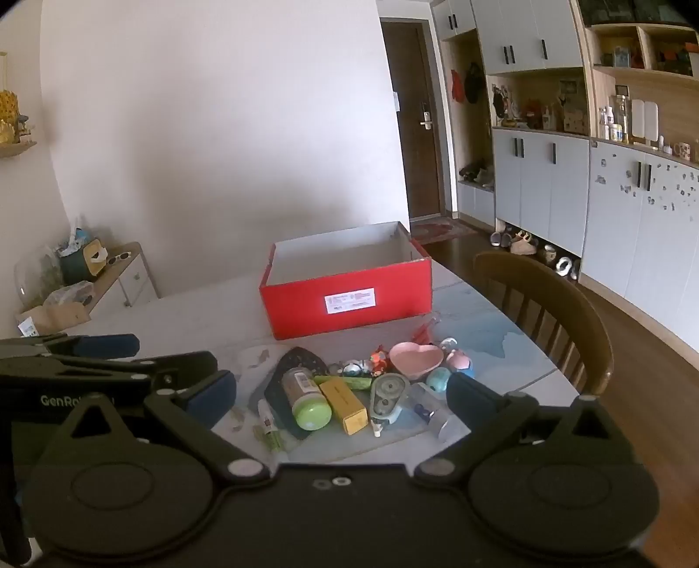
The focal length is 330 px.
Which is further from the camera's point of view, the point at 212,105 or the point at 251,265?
the point at 251,265

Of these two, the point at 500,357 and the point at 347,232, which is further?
the point at 347,232

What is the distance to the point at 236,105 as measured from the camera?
3.559ft

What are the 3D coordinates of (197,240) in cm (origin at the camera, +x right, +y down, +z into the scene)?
(-62.7, -24.9, 129.3)

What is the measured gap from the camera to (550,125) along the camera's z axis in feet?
5.773

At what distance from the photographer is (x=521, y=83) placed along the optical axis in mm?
1838

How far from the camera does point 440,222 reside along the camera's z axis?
9.707 ft

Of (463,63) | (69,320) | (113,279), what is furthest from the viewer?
(463,63)

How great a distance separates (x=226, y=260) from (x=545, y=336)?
49.04 inches

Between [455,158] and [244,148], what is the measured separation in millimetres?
2234

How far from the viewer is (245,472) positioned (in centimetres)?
5.9

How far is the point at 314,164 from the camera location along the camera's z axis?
128.0 cm

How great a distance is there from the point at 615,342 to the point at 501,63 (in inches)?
76.51

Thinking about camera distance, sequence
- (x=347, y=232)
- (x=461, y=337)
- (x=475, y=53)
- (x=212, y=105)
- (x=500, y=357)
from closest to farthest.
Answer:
1. (x=500, y=357)
2. (x=461, y=337)
3. (x=347, y=232)
4. (x=212, y=105)
5. (x=475, y=53)

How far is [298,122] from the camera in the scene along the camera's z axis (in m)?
1.179

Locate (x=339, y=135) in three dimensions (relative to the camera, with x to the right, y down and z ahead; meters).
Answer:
(-0.015, -0.678, 1.242)

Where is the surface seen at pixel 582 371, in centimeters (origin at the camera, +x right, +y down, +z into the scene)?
(40.1, 12.4, 42.8)

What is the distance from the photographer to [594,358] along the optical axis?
0.370 meters

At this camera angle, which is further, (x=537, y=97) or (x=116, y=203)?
(x=537, y=97)

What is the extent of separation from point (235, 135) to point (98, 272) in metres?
0.755

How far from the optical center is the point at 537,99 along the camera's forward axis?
178.7 cm

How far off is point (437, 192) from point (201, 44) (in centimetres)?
259.3

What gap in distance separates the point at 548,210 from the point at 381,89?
1.412 m
